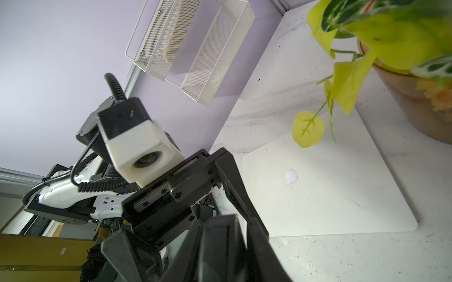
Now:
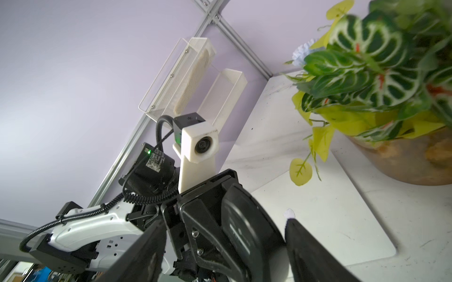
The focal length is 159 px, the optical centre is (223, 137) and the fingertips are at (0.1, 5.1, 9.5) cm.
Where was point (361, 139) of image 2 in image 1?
[421, 75]
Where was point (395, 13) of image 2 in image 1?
out of view
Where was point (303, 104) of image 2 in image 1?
[325, 20]
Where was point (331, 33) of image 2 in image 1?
out of view
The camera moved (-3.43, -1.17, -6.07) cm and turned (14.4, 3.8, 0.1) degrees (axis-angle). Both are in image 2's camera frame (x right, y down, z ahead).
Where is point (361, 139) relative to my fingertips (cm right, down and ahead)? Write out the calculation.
Same point in image 1: (421, 75)
Lens distortion: small
With the camera's turn undone = (421, 75) rotated by (-14.4, -3.8, -0.1) degrees = (386, 120)
Parallax in x = 386 - 361 = 25 px
Pixels from centre = 386 - 223 = 163 px
Depth = (focal length * move right - pixels from centre * move ahead) / parallax = (159 * (-3.43) - 163 * (-6.07)) / 25 = (-545.37 - (-989.41)) / 25 = 444.04 / 25 = 17.8 cm
Right of the camera = (x - centre x) * depth / focal length = (361 - 223) * 17.8 / 159 = 15.4 cm
Down from the camera = (y - centre y) * depth / focal length = (139 - 137) * 17.8 / 159 = 0.2 cm
From the fingertips = (right, down, depth) - fingertips = (15.4, 0.2, 17.8) - (0.1, 5.1, 9.5) = (15.3, -4.9, 8.3) cm
Would closing now pinch that exact spot? no
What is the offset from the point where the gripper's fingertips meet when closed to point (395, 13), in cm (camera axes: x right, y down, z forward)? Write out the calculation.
Same point in image 1: out of view, so can't triangulate
Estimated depth: about 10.8 cm
Right of the camera: about 11.8 cm
Down from the camera: about -7.9 cm
From the fingertips = (right, down, depth) - fingertips = (11.8, -7.9, 10.8) - (0.1, 5.1, 9.5) = (11.7, -13.0, 1.3) cm
Would closing now pinch that exact spot? no
